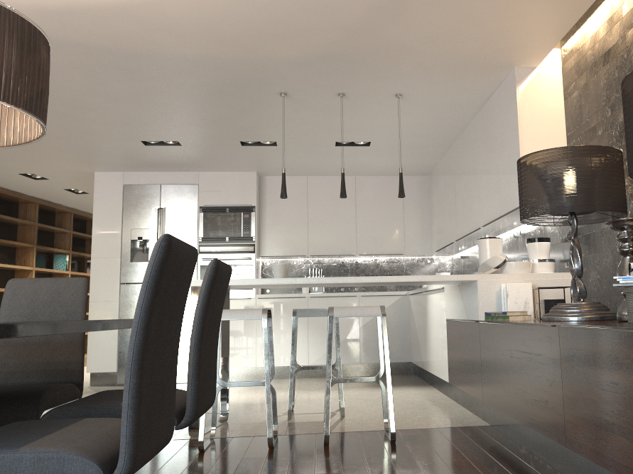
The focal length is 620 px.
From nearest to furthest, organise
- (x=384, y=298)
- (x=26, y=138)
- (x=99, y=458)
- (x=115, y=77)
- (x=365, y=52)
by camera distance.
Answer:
1. (x=99, y=458)
2. (x=26, y=138)
3. (x=365, y=52)
4. (x=115, y=77)
5. (x=384, y=298)

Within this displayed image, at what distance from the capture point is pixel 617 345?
2.16 meters

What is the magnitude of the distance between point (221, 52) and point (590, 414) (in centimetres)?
317

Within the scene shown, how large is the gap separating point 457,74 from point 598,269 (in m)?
1.76

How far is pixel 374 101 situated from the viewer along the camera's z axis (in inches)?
204

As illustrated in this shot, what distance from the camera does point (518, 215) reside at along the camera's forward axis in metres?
4.64

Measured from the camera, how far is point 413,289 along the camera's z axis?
26.8ft

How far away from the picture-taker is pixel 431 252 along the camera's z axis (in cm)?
789

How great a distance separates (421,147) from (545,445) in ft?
13.5

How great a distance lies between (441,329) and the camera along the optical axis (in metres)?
5.51

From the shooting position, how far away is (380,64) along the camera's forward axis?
14.4ft

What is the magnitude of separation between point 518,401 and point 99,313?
558 cm

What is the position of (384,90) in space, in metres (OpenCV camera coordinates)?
(0.54, -1.16, 4.90)

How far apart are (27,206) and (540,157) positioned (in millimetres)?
8165

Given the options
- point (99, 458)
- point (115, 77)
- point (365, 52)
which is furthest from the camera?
point (115, 77)

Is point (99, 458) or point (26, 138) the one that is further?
point (26, 138)

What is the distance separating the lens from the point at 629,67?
11.1ft

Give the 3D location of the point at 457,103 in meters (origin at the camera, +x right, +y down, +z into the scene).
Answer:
(1.20, -1.13, 5.20)

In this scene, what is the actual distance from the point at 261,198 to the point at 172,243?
647cm

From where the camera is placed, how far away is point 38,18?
3.80 m

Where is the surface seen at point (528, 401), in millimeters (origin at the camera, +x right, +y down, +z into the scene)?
(1095, 852, 3153)

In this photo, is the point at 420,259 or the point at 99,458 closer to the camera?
the point at 99,458

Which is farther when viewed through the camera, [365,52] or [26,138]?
[365,52]
